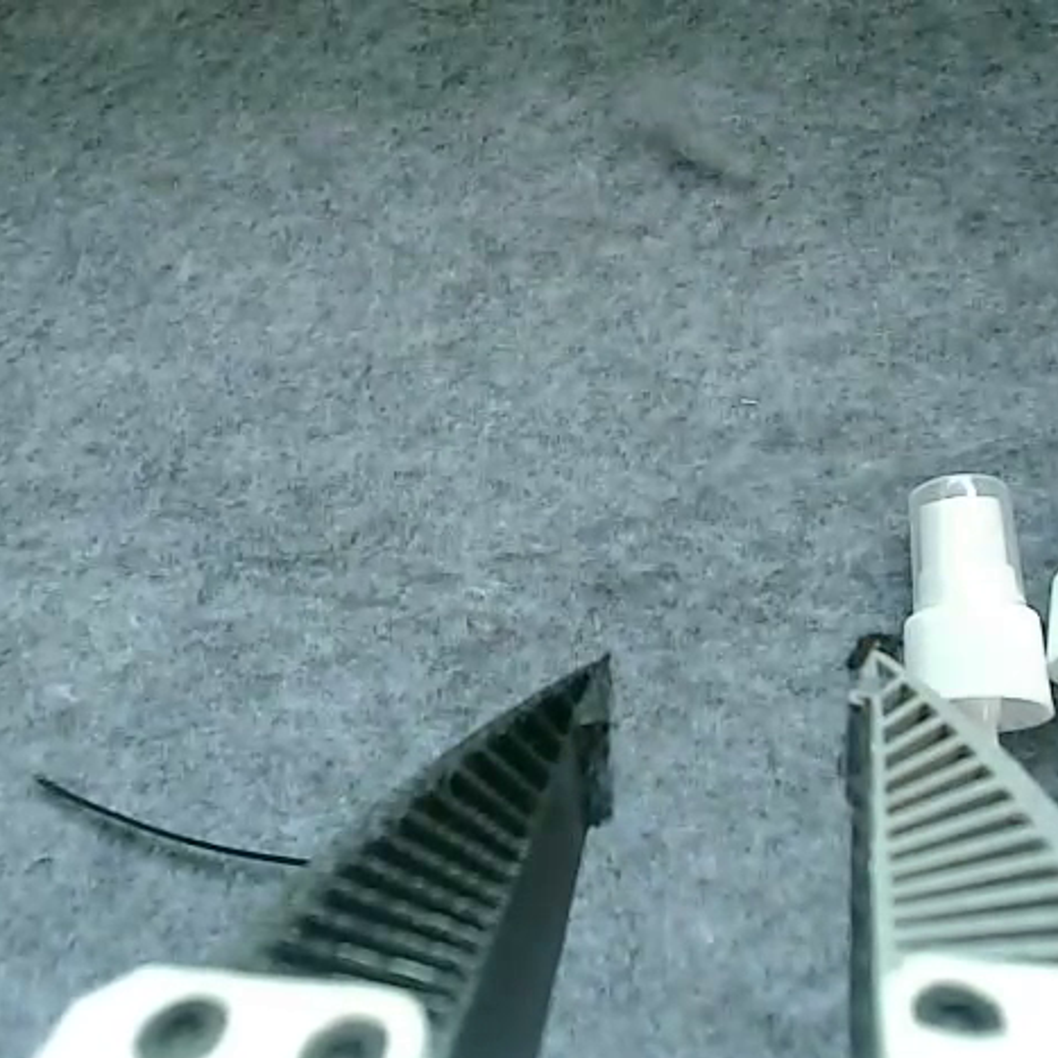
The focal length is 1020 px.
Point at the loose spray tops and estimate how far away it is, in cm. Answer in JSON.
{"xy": [975, 599], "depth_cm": 16.7}
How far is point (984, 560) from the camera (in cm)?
17.1
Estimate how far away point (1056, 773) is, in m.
0.171
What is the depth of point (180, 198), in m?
0.266
